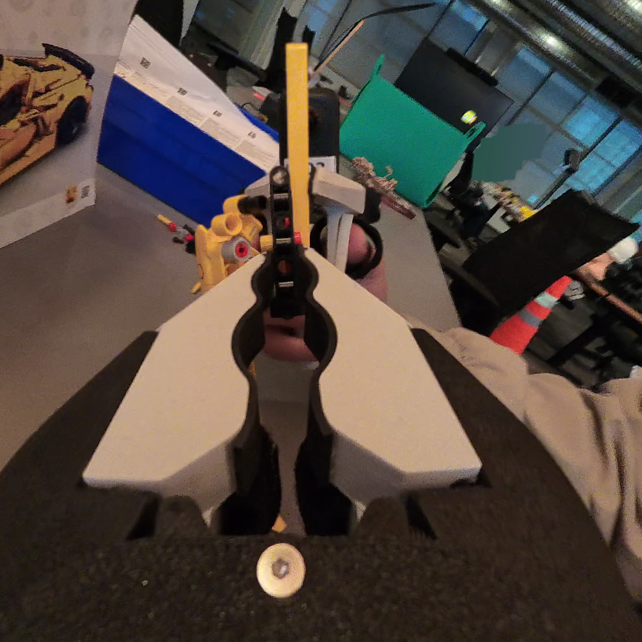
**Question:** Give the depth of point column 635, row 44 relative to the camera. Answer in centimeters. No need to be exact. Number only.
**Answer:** 439

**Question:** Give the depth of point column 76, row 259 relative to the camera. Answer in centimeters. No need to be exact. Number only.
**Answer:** 31

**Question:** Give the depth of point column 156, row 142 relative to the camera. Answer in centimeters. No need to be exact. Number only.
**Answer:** 41

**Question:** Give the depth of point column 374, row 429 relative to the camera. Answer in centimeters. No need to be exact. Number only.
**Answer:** 7

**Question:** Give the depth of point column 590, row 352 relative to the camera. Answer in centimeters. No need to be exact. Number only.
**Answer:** 382

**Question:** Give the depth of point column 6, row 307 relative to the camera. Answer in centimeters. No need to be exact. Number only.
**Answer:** 25

